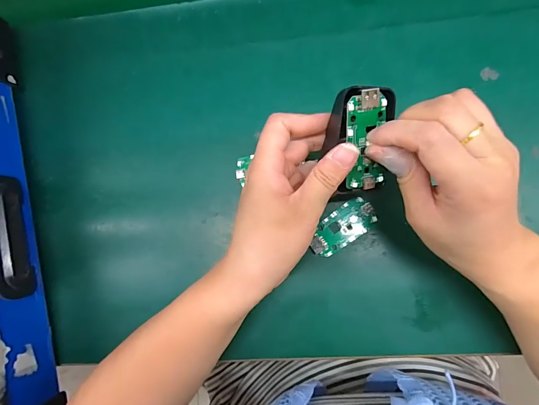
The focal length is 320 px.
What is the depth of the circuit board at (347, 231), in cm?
28.8
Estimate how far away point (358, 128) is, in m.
0.21
